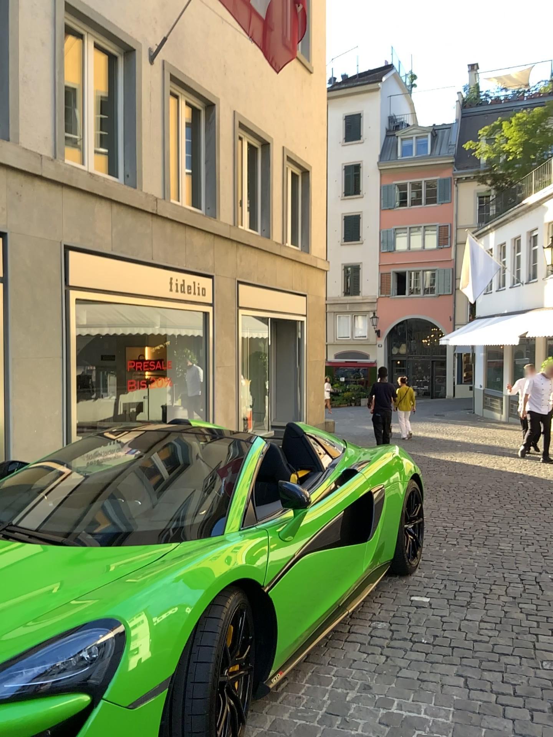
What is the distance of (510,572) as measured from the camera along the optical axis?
444 cm

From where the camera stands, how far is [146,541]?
2348 mm

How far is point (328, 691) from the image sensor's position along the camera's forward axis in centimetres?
274

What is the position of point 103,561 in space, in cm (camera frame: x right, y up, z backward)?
(-61, -71, -217)

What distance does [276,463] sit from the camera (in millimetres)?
2900

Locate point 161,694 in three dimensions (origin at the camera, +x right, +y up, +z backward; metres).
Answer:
(-0.35, -1.02, -1.87)

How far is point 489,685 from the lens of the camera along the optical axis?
2775 mm

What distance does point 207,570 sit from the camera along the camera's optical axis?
2145 mm

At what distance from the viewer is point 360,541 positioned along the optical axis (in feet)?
11.7

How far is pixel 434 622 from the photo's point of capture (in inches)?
139

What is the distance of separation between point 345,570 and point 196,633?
1.41m

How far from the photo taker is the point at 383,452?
4266mm

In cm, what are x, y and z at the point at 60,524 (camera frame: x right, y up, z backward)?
(-87, -66, -248)

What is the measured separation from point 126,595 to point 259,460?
1.05 m

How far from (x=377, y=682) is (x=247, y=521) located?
0.99m

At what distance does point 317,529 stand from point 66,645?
1475 millimetres
